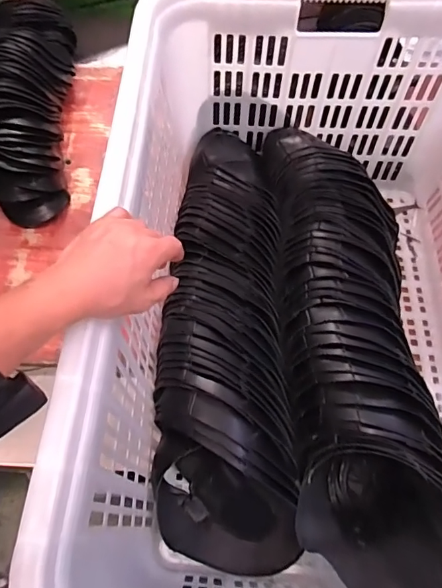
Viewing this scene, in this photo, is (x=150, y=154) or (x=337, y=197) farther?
(x=337, y=197)

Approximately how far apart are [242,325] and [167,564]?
35.0cm

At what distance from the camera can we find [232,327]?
665 mm

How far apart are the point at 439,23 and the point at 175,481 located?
31.23 inches

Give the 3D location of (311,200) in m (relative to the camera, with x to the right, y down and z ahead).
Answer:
(0.149, -0.155, 0.761)

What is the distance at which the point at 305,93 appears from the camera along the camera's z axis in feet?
2.57

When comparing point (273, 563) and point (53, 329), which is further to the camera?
point (273, 563)

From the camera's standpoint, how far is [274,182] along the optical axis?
2.686 feet

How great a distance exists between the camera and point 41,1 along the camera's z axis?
1.01 metres

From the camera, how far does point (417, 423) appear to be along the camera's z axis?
626mm

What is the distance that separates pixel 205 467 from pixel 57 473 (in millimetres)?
364

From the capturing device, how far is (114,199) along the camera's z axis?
46.2 cm

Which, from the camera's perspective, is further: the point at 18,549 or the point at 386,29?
the point at 386,29

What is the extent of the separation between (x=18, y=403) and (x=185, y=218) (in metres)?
0.47

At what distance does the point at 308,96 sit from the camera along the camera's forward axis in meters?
0.79

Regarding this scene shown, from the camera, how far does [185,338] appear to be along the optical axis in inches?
26.01

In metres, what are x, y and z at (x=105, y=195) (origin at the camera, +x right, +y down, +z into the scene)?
(-0.120, -0.102, 0.460)

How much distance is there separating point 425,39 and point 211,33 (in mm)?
328

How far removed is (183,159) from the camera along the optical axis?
2.815ft

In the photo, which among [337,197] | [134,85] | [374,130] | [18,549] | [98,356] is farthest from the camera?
[374,130]

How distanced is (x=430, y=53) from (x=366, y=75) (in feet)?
0.31

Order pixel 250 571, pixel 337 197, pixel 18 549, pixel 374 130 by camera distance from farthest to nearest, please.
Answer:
pixel 374 130, pixel 337 197, pixel 250 571, pixel 18 549

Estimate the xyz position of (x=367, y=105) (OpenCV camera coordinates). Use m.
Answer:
(0.254, -0.330, 0.802)
